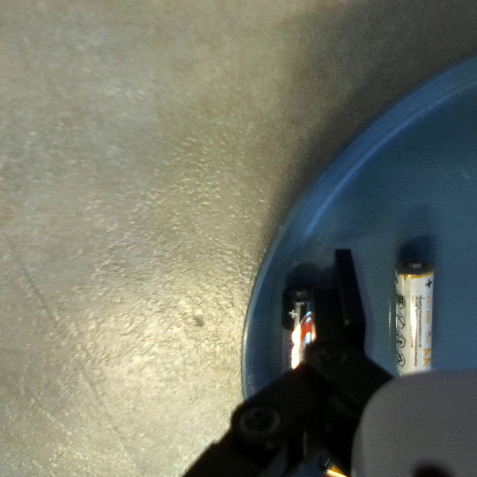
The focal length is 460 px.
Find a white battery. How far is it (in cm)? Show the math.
Pixel: (414, 318)
Edge pixels: (394, 317), (431, 319)
Apparent size = √((431 − 394)² + (319 − 317)²) = 37 px
Physical size ≈ 1.4 cm
Depth = focal length × physical size ÷ apparent size = 460 × 1.4 ÷ 37 = 17.4 cm
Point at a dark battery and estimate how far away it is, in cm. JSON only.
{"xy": [300, 326], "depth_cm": 17.6}
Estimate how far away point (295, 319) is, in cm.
17.5
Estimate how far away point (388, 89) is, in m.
0.160
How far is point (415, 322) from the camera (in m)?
0.179
